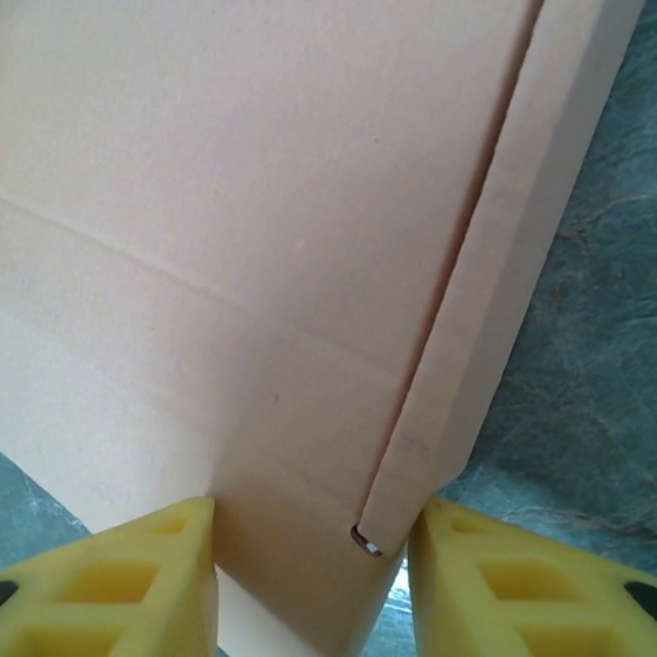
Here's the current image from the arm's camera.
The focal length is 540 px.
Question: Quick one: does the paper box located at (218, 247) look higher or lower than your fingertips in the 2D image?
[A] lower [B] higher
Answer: [B]

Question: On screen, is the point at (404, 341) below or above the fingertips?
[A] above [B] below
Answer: [A]

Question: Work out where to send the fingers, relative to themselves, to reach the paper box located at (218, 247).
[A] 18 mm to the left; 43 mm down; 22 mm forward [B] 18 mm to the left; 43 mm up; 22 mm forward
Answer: [B]

